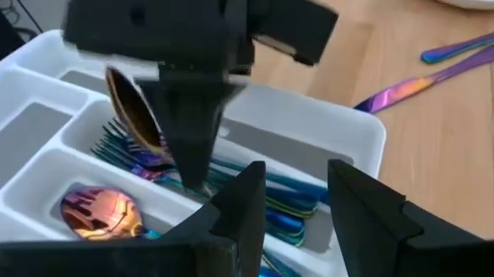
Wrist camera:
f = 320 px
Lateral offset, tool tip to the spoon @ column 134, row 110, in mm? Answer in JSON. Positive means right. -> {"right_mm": -101}
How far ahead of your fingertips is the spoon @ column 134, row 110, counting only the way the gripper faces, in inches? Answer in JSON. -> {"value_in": 4.3}
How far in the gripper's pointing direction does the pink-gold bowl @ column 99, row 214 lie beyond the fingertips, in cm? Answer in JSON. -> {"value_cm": 10.9}
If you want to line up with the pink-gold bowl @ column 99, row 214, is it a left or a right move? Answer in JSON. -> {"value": "left"}
